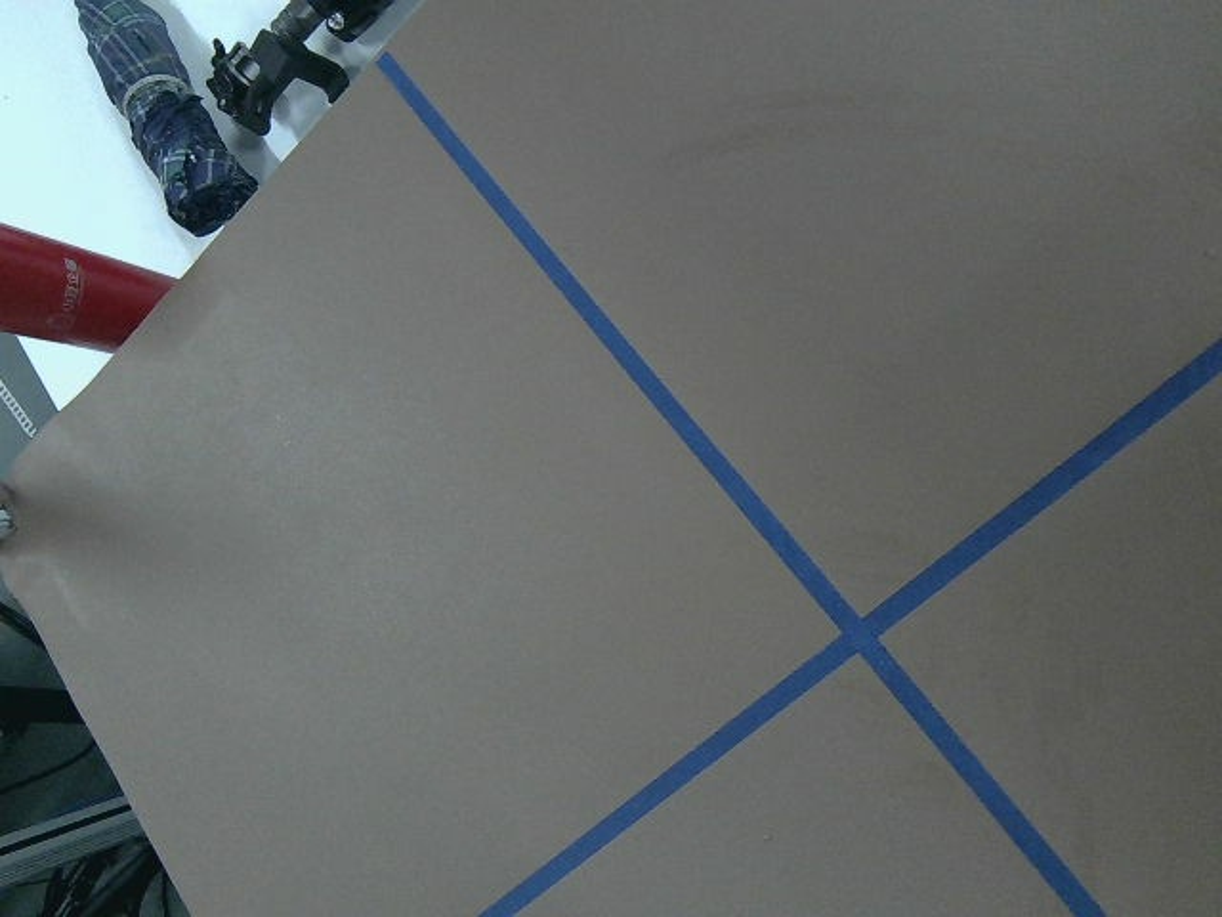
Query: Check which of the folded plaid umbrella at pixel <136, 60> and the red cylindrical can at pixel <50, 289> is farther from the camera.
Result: folded plaid umbrella
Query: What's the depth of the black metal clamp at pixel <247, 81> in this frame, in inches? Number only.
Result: 23.3
